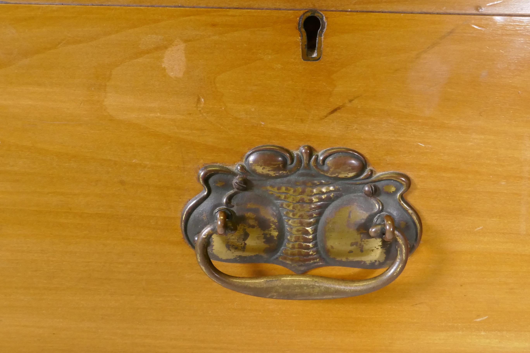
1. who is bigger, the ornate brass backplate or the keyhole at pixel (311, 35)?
The ornate brass backplate is physically larger.
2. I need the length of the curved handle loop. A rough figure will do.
Roughly 0.08 m at its longest.
